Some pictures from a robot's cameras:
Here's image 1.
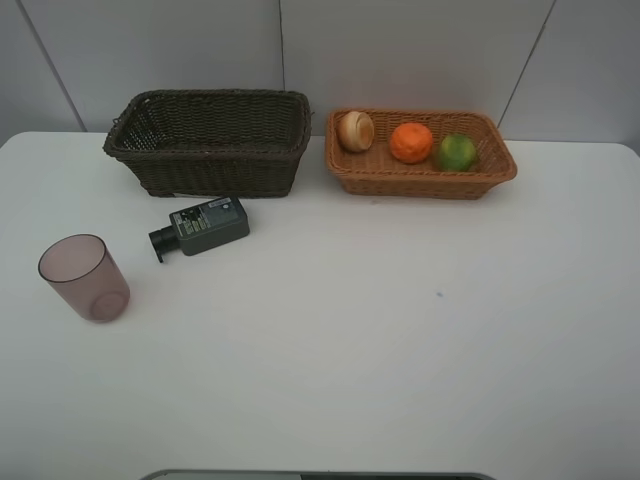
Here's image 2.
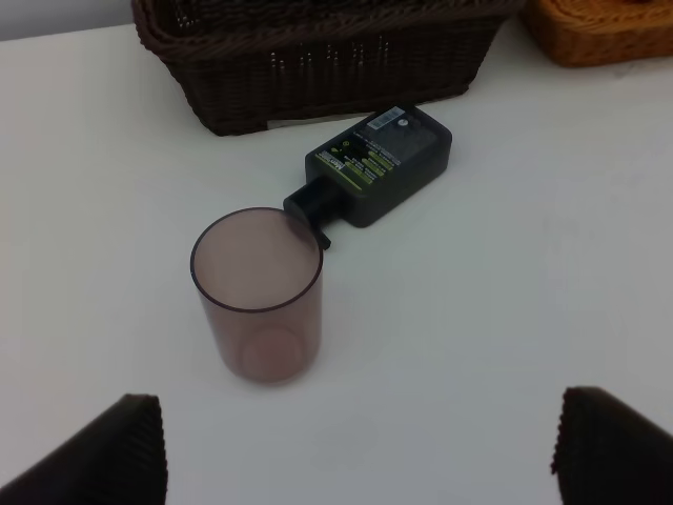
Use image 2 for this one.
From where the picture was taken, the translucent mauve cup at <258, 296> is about 15 in away.
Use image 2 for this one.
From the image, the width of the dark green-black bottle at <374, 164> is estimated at 3 in.
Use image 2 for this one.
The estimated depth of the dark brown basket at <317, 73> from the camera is 20 in.
